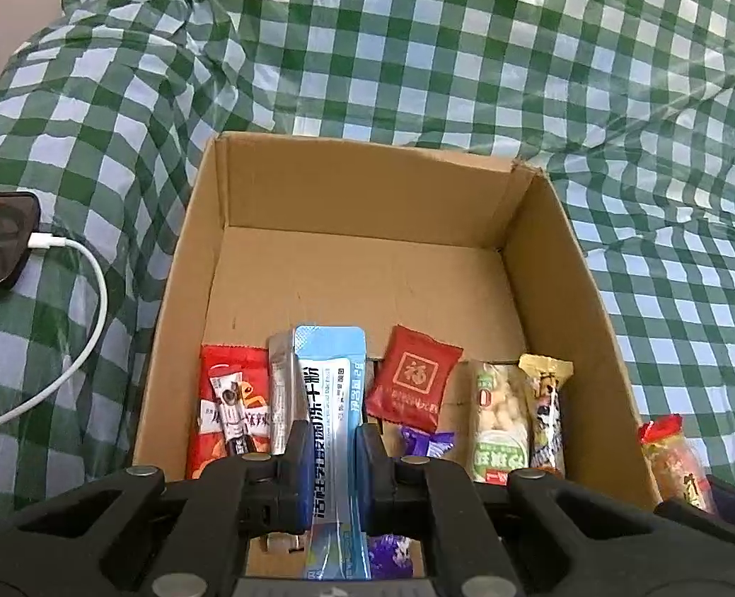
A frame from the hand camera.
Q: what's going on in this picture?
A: a black gripper is reaching into an open cardboard box holding several small packets, set on a checked cloth.
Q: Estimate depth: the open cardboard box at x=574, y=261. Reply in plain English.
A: Depth: 36.9 centimetres.
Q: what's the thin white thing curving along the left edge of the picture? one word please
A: cable
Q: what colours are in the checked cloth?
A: green and white
